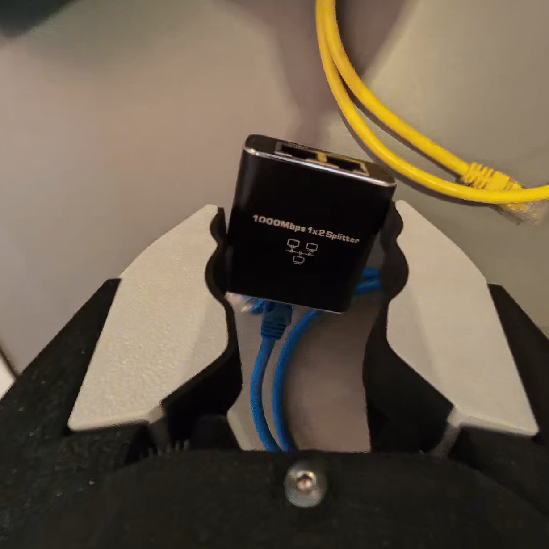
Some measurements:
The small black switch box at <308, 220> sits 11.9 cm from the camera.
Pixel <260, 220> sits 12.1 cm from the camera.
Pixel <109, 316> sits 8.5 cm from the camera.
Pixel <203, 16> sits 16.3 cm from the camera.
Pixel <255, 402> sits 21.1 cm from the camera.
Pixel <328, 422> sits 22.2 cm from the camera.
